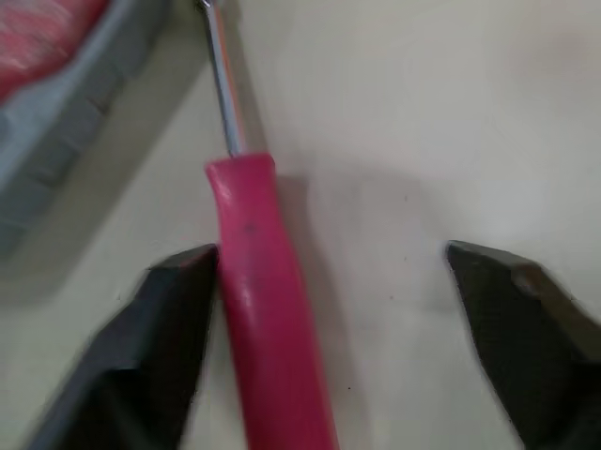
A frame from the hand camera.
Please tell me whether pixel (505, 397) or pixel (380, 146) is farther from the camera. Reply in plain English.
Pixel (380, 146) sits farther back.
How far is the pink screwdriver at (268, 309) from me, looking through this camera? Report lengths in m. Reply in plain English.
Somewhere near 0.081 m.
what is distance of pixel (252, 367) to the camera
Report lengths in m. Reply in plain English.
0.083 m, roughly.
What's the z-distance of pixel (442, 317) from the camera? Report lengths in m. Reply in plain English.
Approximately 0.094 m.
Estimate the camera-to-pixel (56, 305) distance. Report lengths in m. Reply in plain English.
Its depth is about 0.093 m.
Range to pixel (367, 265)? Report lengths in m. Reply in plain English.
Maybe 0.097 m.
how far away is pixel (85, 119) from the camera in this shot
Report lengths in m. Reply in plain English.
Its depth is about 0.102 m.
